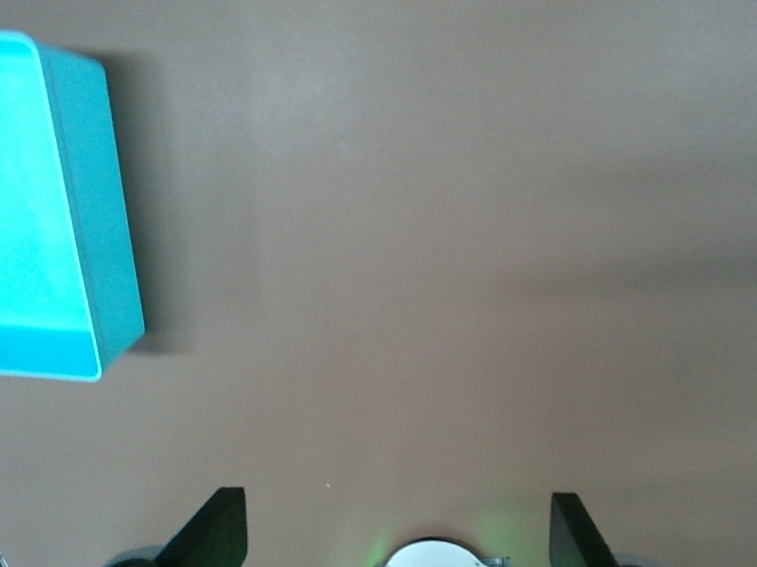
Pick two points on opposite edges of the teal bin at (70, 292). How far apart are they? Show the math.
True size ≈ 32.0 cm
Edges: (72, 54), (72, 379)
Apparent size = 379 - 54 = 325 px
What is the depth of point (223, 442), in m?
0.679
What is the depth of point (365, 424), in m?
0.658
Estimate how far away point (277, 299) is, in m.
0.602
